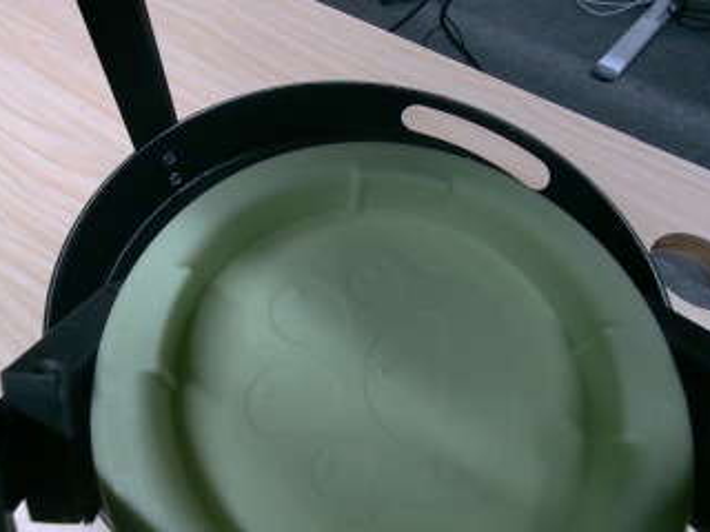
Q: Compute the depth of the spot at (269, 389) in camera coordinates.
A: 71 mm.
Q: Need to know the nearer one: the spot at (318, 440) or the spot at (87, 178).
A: The spot at (318, 440).
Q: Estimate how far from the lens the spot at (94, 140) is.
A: 282 mm.
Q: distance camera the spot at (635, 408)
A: 69 mm.
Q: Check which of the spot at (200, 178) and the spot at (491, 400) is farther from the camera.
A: The spot at (200, 178).
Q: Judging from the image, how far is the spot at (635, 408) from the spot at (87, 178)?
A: 283 mm.
